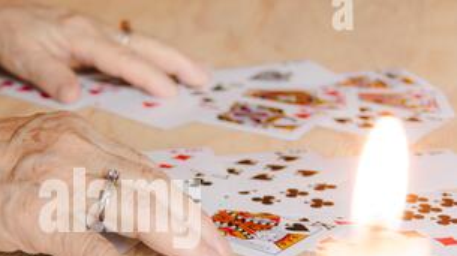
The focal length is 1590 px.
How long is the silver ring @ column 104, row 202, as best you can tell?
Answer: 0.026 m
